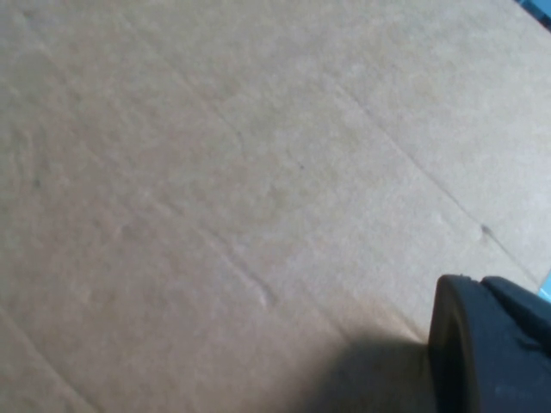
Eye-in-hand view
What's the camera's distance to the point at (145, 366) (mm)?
The point at (145, 366) sits about 146 mm away.

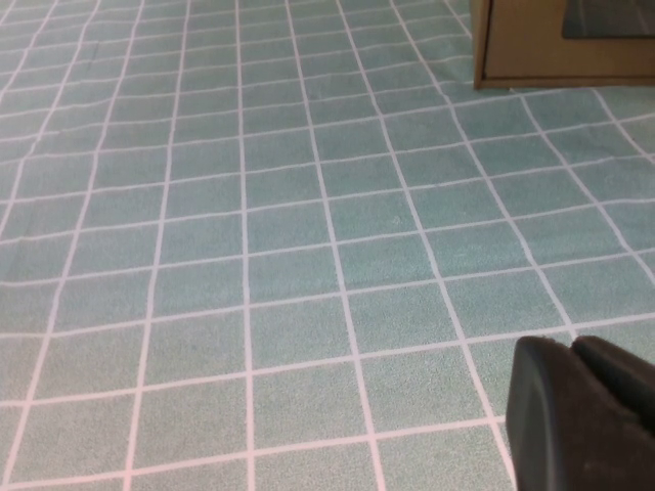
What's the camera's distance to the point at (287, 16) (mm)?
The point at (287, 16) sits about 580 mm away.

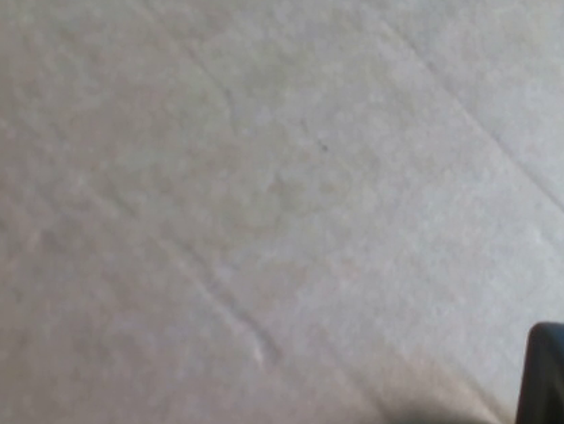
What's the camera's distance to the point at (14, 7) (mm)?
The point at (14, 7) sits about 185 mm away.

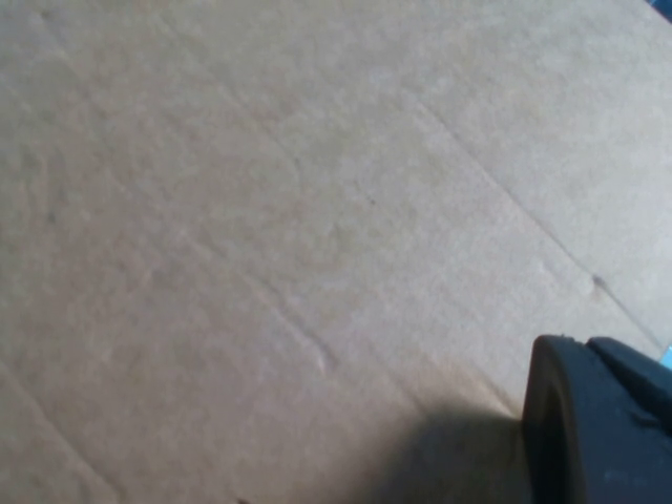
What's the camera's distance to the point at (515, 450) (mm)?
The point at (515, 450) sits about 172 mm away.

